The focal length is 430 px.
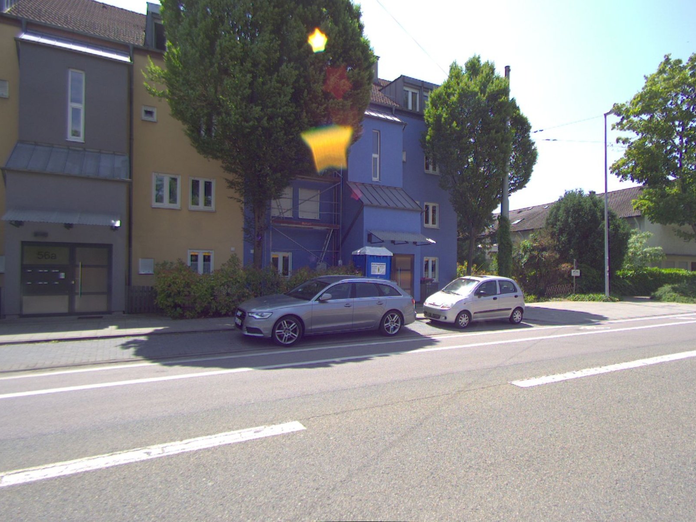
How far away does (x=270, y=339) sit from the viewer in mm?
10144

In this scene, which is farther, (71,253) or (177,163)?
(177,163)

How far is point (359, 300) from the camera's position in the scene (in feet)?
35.4

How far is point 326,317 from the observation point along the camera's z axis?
10386 millimetres

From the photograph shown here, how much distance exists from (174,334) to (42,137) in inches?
325

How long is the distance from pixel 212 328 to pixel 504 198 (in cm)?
1437

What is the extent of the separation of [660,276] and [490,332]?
1038 inches

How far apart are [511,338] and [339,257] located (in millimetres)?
10253

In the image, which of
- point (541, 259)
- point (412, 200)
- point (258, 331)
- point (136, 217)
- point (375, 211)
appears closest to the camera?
point (258, 331)

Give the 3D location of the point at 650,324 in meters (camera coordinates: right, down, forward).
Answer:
(8.95, 1.79, 12.21)

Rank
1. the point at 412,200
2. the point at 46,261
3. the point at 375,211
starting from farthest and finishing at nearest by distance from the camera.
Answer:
the point at 412,200 > the point at 375,211 > the point at 46,261

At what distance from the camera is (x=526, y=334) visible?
1052 centimetres

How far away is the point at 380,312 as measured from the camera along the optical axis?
36.5ft

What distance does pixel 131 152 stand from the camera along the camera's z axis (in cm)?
1585

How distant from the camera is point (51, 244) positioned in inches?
498

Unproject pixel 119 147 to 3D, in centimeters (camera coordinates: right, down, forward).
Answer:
(-763, -365, 1478)

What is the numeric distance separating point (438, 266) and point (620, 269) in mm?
14810

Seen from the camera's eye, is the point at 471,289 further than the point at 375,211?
No

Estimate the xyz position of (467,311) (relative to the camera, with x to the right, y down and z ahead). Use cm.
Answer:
(368, 148, 1295)

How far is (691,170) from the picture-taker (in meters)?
24.8

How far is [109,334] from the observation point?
10.1 metres

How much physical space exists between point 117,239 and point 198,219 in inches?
151
